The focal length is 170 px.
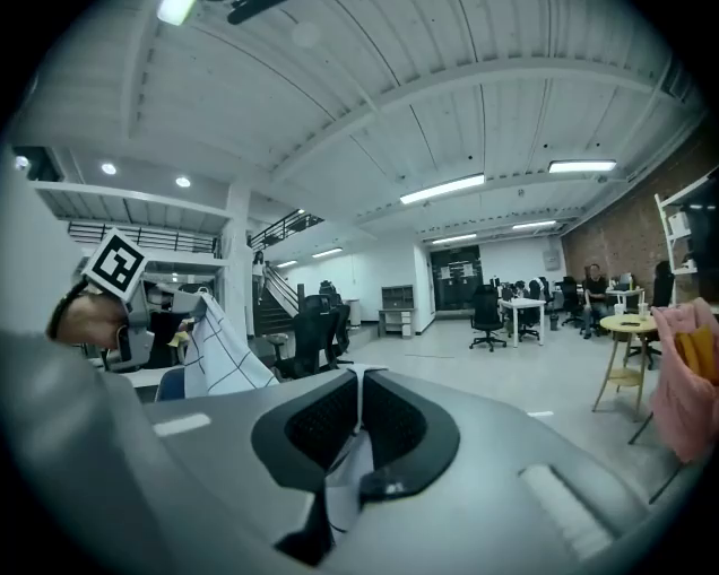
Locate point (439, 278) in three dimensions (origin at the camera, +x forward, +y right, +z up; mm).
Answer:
(5085, 2516, 283)

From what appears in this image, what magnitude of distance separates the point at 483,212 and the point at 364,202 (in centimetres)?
283.2

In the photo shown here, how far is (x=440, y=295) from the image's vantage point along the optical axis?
199.77 inches

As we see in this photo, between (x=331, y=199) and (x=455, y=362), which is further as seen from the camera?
(x=331, y=199)

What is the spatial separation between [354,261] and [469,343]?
3669mm

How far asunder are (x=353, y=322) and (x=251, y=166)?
4.10 meters

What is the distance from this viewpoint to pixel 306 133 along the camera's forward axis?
4.708 feet

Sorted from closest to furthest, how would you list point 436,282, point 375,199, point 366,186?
point 366,186 < point 375,199 < point 436,282

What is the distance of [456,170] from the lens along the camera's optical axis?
201.3 centimetres

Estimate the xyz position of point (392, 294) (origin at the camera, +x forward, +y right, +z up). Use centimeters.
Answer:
(439.8, 87.1, -17.8)

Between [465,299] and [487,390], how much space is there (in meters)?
3.84

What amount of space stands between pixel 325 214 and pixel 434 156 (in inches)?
80.09

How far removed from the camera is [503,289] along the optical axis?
2.97m

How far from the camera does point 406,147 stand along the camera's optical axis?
5.545ft

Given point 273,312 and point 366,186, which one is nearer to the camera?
point 366,186

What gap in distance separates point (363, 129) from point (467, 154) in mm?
1401

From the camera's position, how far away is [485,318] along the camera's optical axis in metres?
2.65

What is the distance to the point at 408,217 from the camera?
12.105 ft

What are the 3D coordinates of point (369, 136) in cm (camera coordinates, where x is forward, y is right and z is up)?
(153.0, 10.0, 169.4)

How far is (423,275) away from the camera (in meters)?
4.61

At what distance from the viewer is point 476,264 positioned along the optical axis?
4.48 meters

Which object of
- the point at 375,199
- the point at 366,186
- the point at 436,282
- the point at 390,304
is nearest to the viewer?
the point at 366,186

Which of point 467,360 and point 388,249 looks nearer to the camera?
point 467,360
